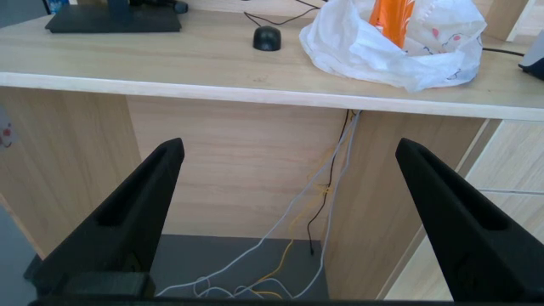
[request] Please provide the camera-relative position of the juice bottle as an (x, y, z) triple in mm, using the convention x right, y down, z forward.
[reply] (196, -228, 444)
[request] Assuming the axes x right, y down, z forward, what is the location of the mouse in mm relative to the camera?
[reply] (-6, -212, 487)
